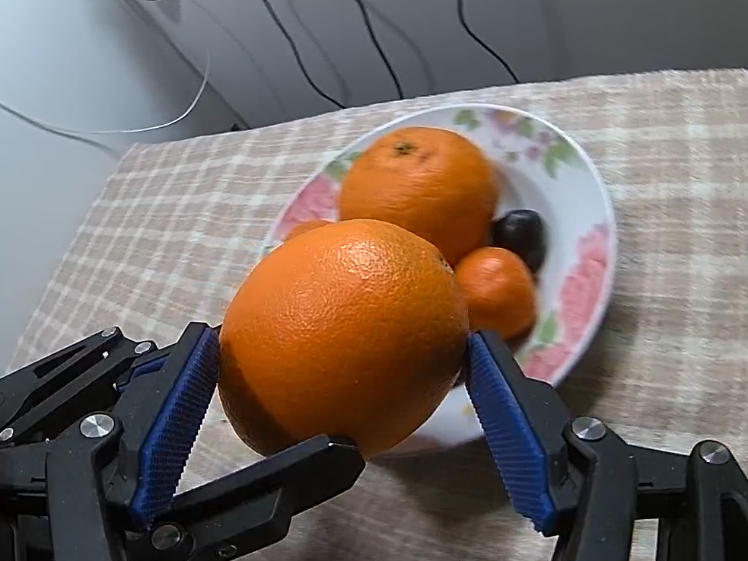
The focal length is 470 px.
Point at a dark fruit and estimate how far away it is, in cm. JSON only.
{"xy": [522, 230], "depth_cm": 19.0}
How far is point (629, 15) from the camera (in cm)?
35.5
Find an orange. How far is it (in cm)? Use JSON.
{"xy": [344, 333], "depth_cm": 10.4}
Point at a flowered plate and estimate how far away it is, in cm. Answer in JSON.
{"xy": [547, 175], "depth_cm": 20.0}
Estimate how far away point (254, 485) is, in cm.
9.2
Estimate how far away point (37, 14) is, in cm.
47.0
